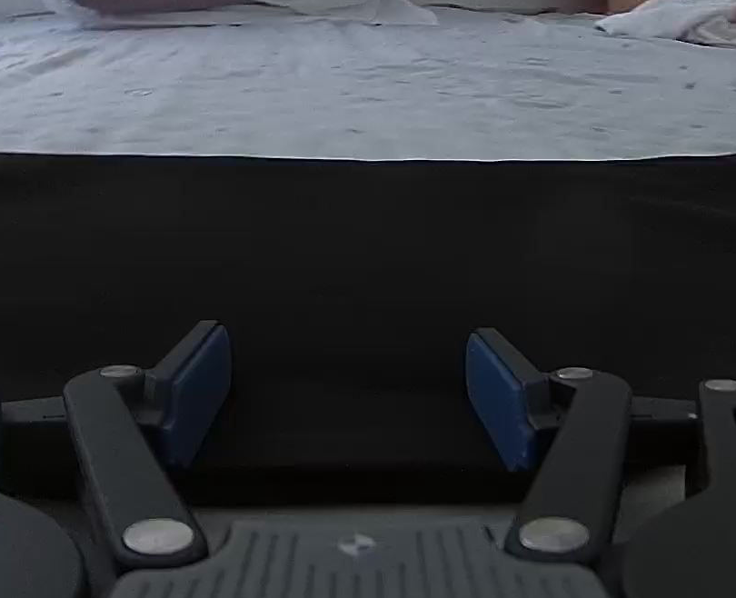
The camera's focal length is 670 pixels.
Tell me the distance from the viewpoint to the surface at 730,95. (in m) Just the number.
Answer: 0.545
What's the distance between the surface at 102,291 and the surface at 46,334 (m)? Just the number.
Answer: 0.026
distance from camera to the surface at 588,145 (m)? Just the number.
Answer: 0.397
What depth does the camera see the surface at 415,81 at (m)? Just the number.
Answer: 0.621
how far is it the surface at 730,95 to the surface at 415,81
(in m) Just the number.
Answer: 0.304
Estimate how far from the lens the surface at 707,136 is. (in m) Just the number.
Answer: 0.412
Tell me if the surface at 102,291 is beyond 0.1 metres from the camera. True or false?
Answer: True
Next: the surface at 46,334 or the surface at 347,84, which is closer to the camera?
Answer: surface at 46,334
